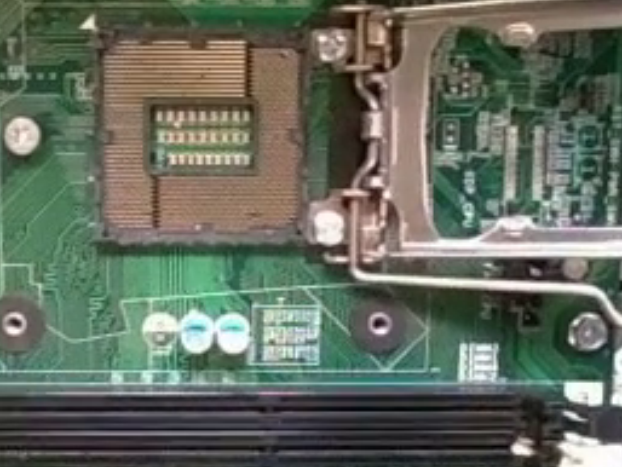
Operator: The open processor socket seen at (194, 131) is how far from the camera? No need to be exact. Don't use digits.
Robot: Nineteen centimetres
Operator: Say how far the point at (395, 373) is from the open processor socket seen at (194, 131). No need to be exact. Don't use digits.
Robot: Six centimetres
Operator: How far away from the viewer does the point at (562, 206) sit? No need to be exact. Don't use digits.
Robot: Twenty centimetres
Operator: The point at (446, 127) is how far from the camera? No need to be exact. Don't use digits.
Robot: Twenty centimetres
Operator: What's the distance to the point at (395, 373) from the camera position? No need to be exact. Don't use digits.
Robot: Twenty centimetres
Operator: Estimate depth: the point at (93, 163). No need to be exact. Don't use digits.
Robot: Nineteen centimetres
